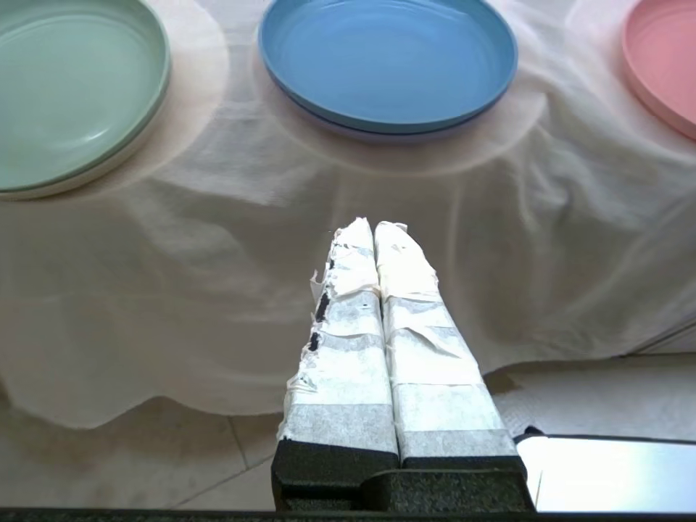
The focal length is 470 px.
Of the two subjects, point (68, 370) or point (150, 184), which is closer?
point (150, 184)

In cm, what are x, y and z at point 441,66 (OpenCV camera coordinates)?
(7.2, -15.1, 36.9)

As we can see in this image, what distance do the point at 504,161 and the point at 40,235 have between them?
332 millimetres

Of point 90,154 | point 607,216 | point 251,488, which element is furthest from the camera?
point 251,488

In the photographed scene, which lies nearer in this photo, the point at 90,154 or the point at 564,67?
the point at 90,154

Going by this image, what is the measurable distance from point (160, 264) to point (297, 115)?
0.480 ft

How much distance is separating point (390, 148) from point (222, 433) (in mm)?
567

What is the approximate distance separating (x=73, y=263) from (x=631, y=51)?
1.563ft

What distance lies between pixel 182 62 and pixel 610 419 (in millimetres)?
786

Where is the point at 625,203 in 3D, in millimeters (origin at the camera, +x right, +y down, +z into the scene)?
(210, -44, 363)

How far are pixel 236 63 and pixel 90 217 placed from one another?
0.16 metres

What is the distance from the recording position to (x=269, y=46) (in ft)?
1.16

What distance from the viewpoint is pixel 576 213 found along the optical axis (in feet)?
1.22

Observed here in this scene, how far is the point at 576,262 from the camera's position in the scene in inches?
15.74

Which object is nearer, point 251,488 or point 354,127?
point 354,127

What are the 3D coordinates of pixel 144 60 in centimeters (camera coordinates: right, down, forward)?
(-15.3, -15.0, 35.0)

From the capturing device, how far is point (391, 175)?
0.33 m

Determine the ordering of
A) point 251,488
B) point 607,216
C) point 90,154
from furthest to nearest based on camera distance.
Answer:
point 251,488, point 607,216, point 90,154

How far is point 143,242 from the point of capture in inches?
12.93

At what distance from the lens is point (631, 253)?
0.39 metres

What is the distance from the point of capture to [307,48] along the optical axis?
0.37 metres

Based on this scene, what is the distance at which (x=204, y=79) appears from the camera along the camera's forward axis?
1.176 feet

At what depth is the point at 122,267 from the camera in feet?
1.12
